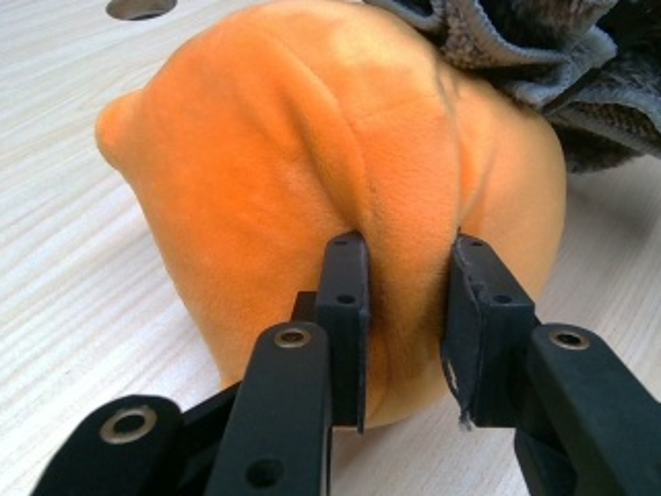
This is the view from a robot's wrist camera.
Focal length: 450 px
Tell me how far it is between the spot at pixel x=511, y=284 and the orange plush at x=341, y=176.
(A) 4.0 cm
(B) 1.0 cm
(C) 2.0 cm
A
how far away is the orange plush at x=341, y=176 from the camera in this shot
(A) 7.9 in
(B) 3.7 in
B
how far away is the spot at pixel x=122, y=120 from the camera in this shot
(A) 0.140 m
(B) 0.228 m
A
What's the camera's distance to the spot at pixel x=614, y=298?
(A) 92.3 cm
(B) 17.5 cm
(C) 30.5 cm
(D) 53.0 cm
B
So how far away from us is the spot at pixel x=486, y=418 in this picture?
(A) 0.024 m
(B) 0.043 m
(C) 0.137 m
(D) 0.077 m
D
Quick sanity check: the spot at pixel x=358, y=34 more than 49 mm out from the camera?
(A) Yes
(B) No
A
